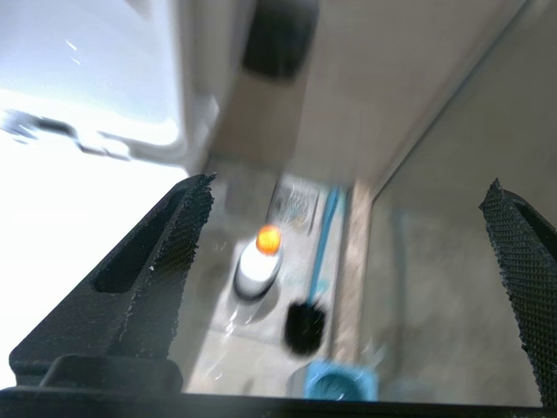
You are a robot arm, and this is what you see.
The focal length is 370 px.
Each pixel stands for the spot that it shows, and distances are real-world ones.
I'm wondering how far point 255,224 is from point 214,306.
18.0cm
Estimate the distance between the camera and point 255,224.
76.4cm
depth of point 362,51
54.8cm
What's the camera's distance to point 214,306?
67.6cm
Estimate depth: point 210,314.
67.0cm
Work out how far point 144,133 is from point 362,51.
36.6cm
